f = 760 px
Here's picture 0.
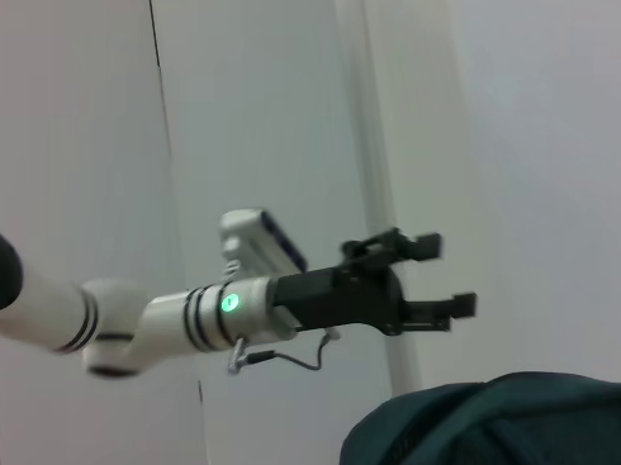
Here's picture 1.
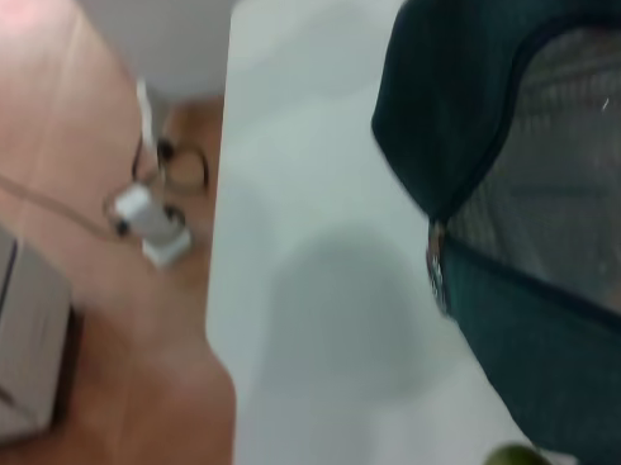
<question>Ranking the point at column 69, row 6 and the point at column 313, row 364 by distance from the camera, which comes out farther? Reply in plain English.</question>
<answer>The point at column 69, row 6, by depth.</answer>
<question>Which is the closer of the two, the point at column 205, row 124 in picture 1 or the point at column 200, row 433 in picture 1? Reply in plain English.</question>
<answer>The point at column 200, row 433 in picture 1 is closer.</answer>
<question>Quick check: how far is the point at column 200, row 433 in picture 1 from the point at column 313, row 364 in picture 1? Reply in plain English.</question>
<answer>The distance is about 3.7 ft.</answer>
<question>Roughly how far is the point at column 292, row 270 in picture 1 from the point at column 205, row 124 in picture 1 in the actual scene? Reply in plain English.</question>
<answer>About 5.5 ft.</answer>
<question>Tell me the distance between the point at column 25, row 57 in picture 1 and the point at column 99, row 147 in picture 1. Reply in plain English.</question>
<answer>Somewhere around 2.3 ft.</answer>
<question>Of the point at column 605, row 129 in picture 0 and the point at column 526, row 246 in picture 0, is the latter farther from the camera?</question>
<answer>yes</answer>
